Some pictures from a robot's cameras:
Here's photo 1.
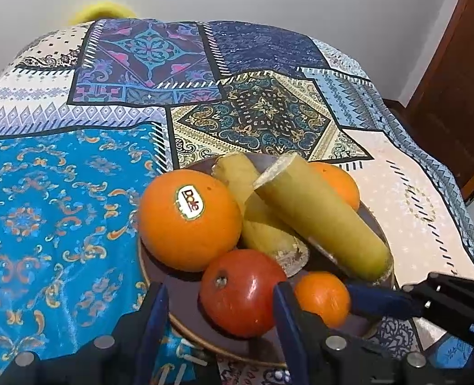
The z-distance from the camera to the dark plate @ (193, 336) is 133 millimetres.
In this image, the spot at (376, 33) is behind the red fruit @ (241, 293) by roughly 1220 millimetres.
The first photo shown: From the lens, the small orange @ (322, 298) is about 143 millimetres away.
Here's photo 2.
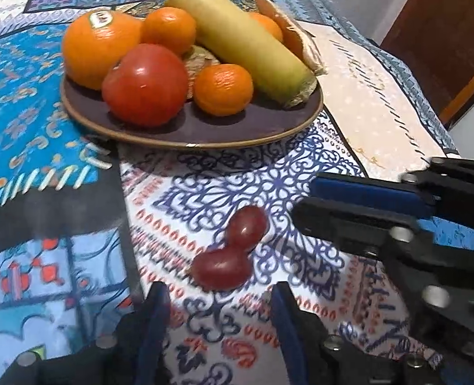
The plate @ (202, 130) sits 164 millimetres from the camera.
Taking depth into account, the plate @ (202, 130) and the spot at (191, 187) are 36 millimetres apart.
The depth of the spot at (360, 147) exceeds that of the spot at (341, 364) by 150 millimetres.
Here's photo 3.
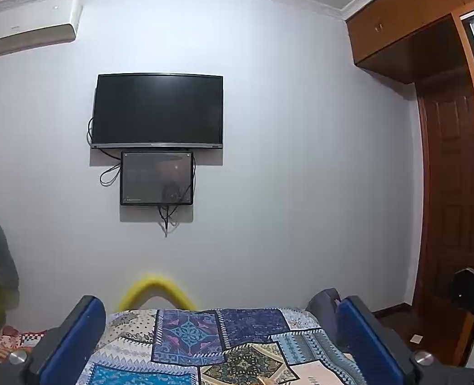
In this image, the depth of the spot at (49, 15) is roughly 1170 millimetres.
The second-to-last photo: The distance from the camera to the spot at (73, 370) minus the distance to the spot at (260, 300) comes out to -73 millimetres.
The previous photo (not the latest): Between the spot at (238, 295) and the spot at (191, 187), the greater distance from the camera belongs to the spot at (191, 187).
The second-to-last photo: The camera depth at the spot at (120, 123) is 147 millimetres.
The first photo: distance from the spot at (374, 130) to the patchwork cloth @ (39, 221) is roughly 447 millimetres
